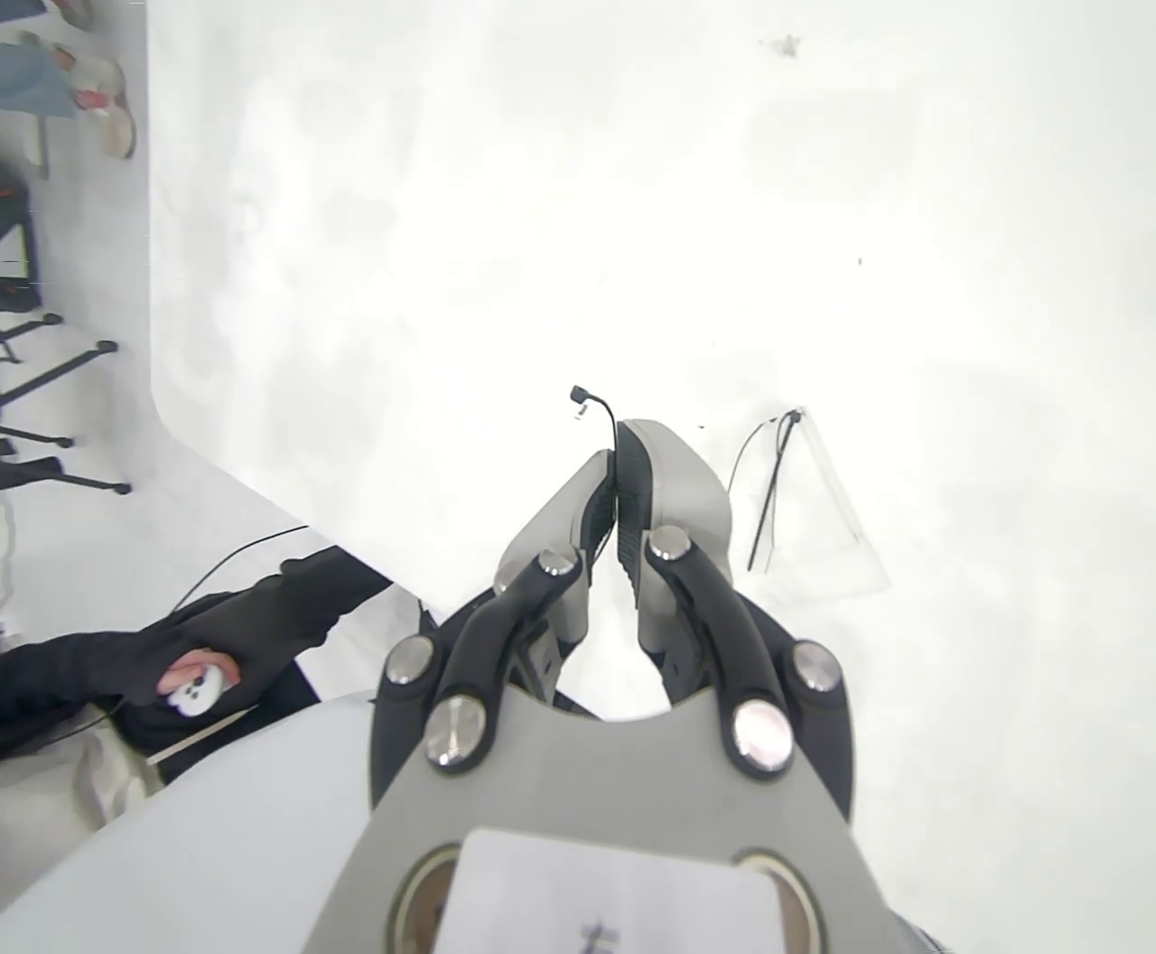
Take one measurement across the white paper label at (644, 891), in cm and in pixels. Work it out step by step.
Physical span: about 3.5 cm
Edges: (451, 891), (776, 891)
Apparent span = 776 - 451 = 325 px
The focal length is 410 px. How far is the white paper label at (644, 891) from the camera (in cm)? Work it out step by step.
Depth = focal length * physical span / apparent span = 410 * 3.5 / 325 = 4.4 cm
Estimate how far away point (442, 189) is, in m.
0.267
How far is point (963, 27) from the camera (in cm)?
16.8
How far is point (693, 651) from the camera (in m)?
0.075
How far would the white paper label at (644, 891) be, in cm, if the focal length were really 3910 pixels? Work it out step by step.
Depth = focal length * physical span / apparent span = 3910 * 3.5 / 325 = 42.1 cm
